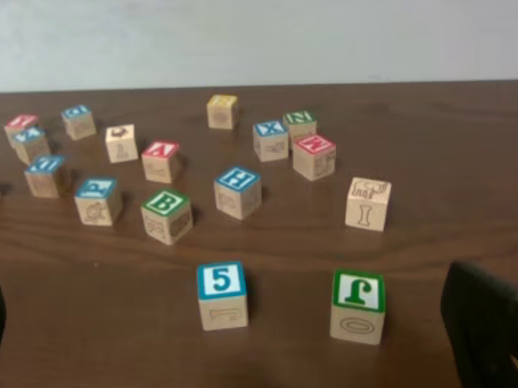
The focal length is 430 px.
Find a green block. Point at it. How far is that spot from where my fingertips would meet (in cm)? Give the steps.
Where the fingertips would meet: pixel (214, 309), depth ≈ 9.5 cm
Green block: pixel (359, 286), depth ≈ 26.4 cm
Ahead = object depth - fingertip depth = 26.4 - 9.5 = 16.9 cm
Right of the fingertips ≈ 8.9 cm
Down from the fingertips ≈ 4.8 cm
Straight-line distance = √(ahead² + right² + down²) = √(16.9² + 8.9² + 4.8²) = 19.7 cm
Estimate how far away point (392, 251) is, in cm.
32.7
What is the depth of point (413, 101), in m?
0.540
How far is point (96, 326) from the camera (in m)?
0.293
